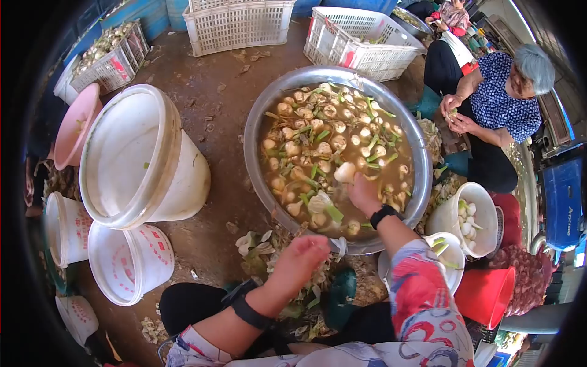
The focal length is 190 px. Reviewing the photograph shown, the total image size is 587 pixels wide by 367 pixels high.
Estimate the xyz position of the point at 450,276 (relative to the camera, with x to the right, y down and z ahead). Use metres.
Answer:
(0.516, 0.329, 0.483)

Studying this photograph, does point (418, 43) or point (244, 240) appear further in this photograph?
point (418, 43)

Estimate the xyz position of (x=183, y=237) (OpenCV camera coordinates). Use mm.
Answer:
(-442, 181, 538)

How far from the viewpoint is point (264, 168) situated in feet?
1.725

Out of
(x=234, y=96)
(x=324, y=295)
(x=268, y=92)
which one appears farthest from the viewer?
(x=234, y=96)

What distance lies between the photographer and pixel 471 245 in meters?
0.480

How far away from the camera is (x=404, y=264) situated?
0.999ft

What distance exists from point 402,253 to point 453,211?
1.132 feet

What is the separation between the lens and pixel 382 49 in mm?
578

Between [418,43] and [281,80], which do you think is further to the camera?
[418,43]

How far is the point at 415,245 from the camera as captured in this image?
309 millimetres

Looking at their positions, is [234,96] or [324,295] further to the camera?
[234,96]

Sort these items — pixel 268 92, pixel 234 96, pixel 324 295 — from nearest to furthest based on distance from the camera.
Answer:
pixel 268 92 < pixel 324 295 < pixel 234 96

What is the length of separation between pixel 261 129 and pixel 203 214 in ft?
1.144

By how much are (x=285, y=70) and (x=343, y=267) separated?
87.3 cm

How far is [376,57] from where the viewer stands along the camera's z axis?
25.17 inches

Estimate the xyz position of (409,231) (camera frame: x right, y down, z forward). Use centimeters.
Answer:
(22.7, 10.3, 37.6)

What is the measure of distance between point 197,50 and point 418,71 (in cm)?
151.3

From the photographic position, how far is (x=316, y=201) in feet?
1.702

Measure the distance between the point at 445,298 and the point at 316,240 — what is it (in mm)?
236

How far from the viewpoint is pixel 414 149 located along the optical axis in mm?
686

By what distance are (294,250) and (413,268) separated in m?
0.218

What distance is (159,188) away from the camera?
24.9cm
